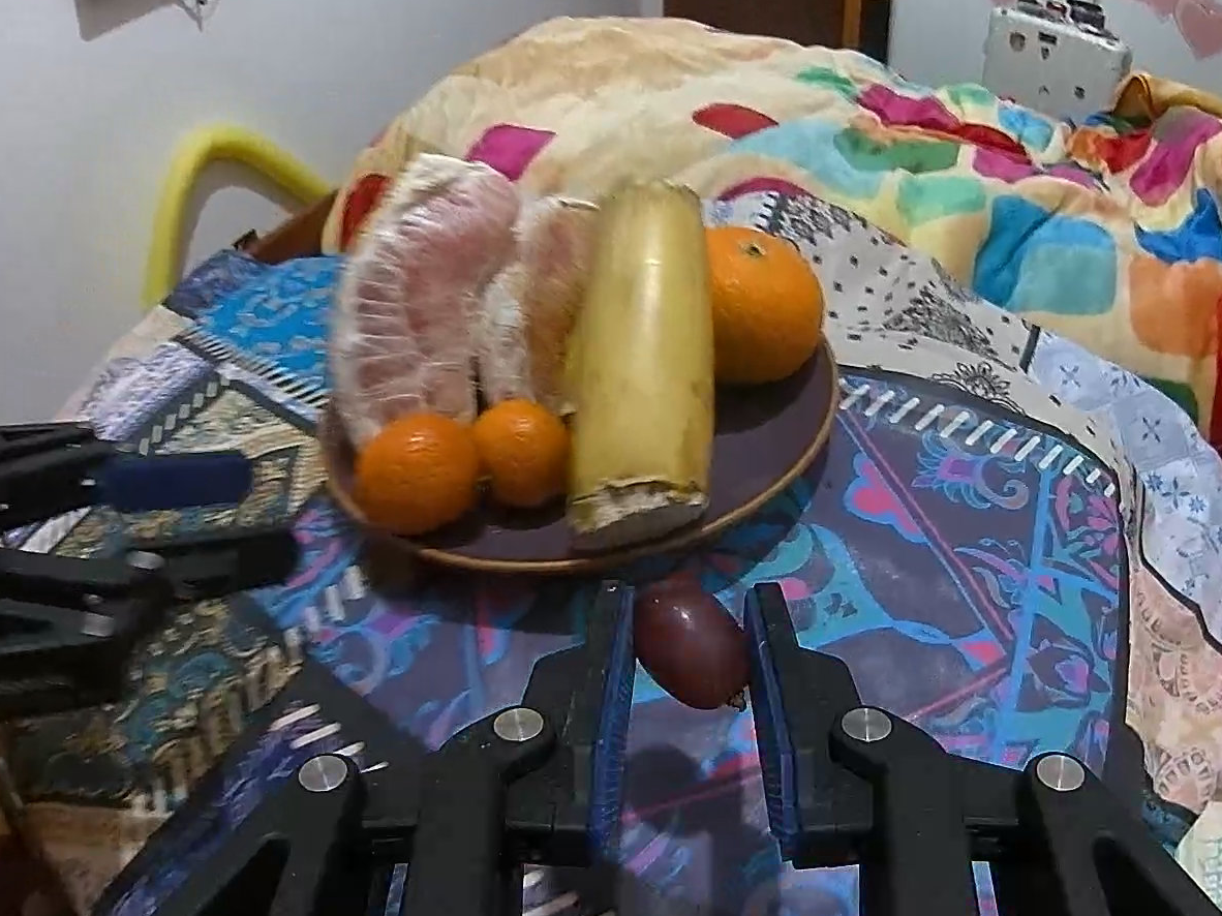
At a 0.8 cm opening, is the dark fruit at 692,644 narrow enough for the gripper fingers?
No
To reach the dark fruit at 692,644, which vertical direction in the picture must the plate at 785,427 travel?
Down
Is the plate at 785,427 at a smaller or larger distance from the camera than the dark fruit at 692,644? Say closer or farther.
Farther
